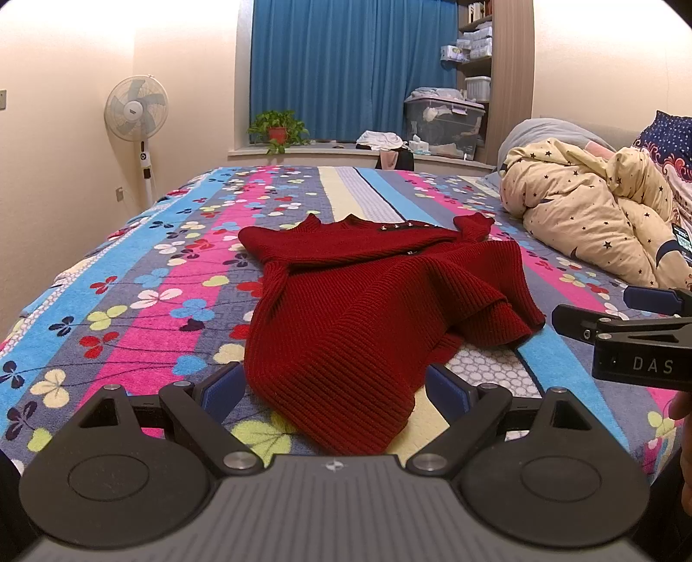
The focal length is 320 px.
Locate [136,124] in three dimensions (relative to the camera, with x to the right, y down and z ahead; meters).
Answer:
(-1.234, -1.017, 1.517)

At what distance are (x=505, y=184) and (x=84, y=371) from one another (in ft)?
3.808

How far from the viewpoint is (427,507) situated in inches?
1.82

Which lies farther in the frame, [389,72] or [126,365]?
[389,72]

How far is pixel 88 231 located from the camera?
4.839 feet

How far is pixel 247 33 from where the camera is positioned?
6.140 ft

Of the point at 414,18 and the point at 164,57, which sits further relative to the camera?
the point at 414,18

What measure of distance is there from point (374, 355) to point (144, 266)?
494mm

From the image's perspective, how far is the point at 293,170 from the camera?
1.526 m

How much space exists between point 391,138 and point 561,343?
2.131 metres

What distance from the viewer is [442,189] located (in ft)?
4.459

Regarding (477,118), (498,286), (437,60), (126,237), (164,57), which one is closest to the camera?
(498,286)

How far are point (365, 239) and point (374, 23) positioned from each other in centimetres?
261.9

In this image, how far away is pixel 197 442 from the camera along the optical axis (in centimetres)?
6.4

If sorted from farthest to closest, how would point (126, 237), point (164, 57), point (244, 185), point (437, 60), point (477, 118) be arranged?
point (437, 60) → point (477, 118) → point (164, 57) → point (244, 185) → point (126, 237)

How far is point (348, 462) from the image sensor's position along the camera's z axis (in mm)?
60

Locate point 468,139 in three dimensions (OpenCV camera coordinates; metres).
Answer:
(1.011, -1.148, 2.139)

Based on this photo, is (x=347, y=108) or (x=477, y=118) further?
(x=347, y=108)

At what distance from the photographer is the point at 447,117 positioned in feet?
6.684

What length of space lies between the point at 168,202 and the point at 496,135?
7.482 ft

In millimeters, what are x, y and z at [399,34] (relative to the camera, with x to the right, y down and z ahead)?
(552, -2218, 2125)

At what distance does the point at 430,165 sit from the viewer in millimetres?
2156

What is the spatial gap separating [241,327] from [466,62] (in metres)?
2.947
